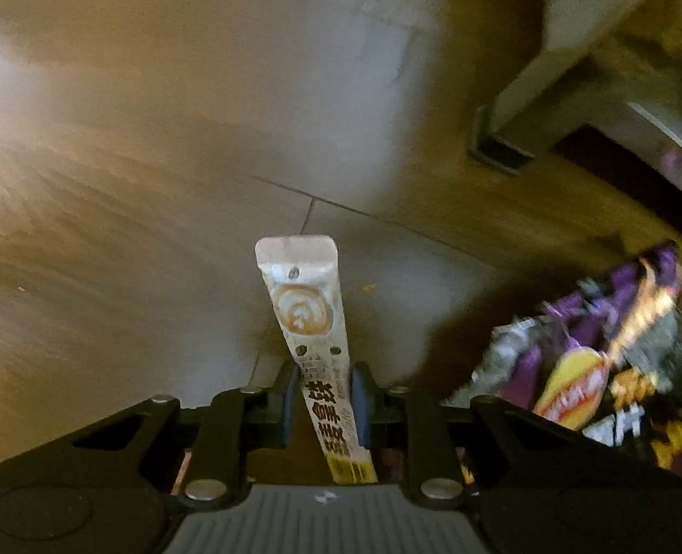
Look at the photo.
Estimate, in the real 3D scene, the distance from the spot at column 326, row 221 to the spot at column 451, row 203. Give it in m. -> 0.083 meters
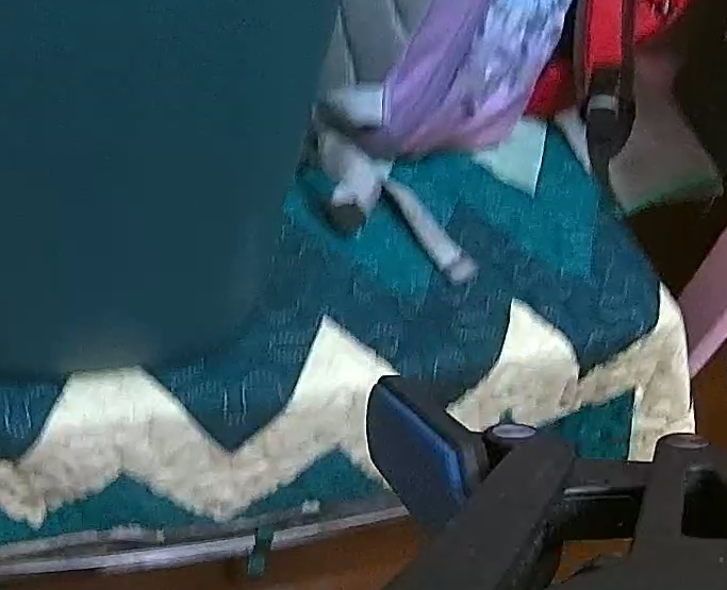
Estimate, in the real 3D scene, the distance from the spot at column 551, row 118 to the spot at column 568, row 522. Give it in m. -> 0.679 meters
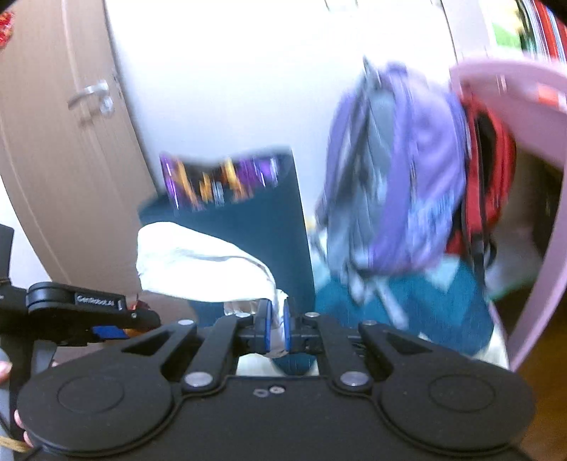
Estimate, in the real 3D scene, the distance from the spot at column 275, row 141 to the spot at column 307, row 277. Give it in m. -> 0.454 meters
